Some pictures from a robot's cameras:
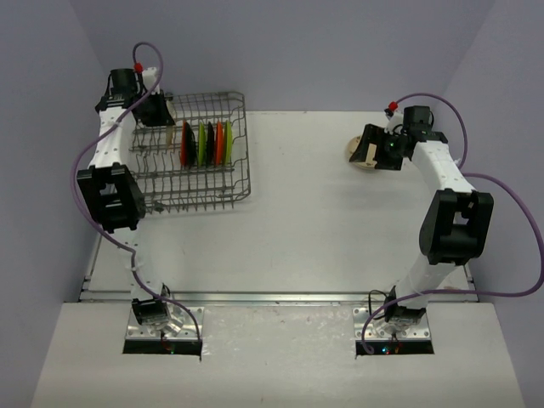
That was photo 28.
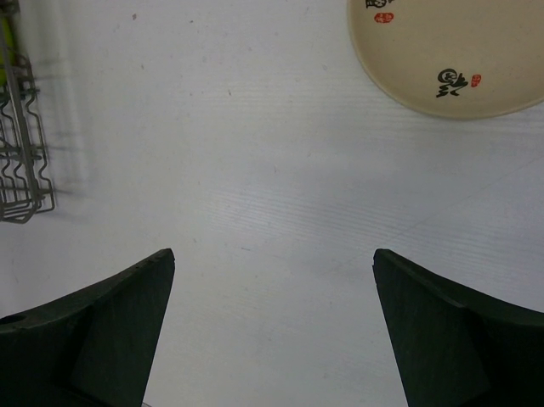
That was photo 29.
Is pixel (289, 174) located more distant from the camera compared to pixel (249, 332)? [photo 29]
no

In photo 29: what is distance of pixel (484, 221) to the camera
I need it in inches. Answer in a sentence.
The distance between the lens and pixel (484, 221) is 9.2 inches.

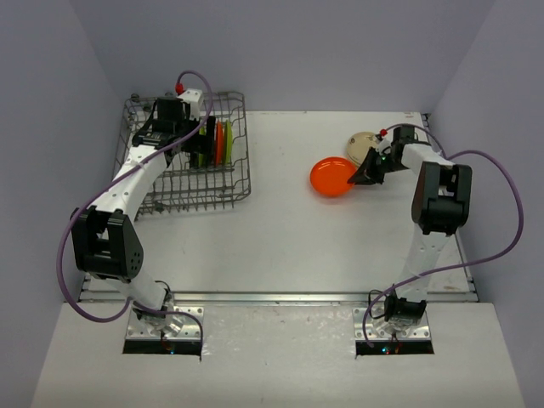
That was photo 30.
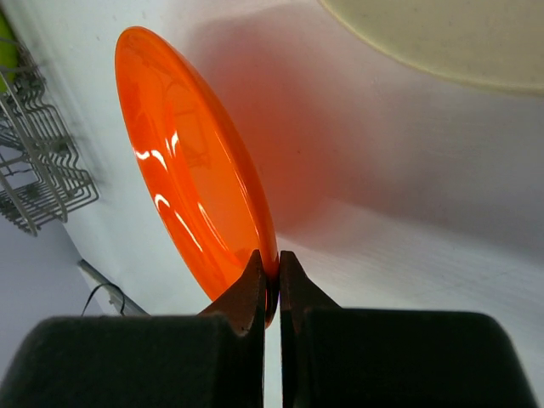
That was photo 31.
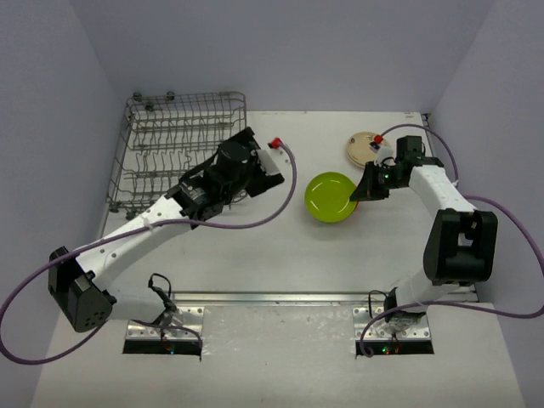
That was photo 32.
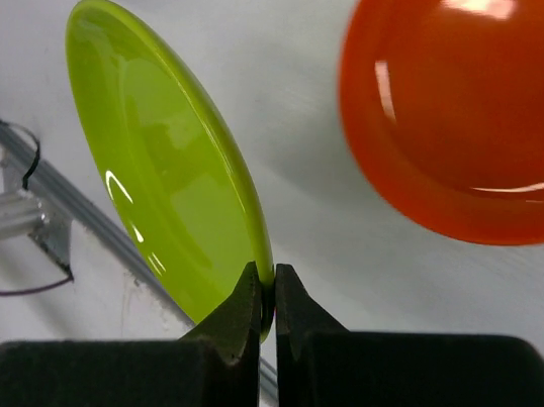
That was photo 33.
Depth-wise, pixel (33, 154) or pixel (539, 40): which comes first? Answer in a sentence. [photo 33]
Out of pixel (33, 154) and pixel (539, 40), closest to the camera is pixel (539, 40).

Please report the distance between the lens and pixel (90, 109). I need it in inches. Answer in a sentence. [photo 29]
Relative to the camera, pixel (90, 109) sits at a depth of 15.0 inches.

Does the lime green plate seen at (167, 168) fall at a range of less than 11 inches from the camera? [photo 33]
yes

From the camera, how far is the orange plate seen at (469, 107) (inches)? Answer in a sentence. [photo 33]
The image puts the orange plate seen at (469, 107) at a depth of 8.1 inches.

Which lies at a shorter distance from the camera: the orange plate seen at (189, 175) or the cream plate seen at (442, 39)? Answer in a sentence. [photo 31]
Of the orange plate seen at (189, 175) and the cream plate seen at (442, 39), nearest the camera position is the cream plate.

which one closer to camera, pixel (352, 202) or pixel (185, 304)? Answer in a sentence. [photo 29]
The nearer to the camera, of pixel (352, 202) and pixel (185, 304), is pixel (352, 202).

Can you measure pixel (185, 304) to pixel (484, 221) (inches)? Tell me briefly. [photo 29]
Straight-line distance, pixel (185, 304) to pixel (484, 221): 12.2 inches.

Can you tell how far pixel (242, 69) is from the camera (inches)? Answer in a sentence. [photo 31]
The depth at pixel (242, 69) is 6.7 inches.

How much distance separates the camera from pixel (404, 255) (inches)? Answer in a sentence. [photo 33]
The distance from the camera to pixel (404, 255) comes out to 10.1 inches.

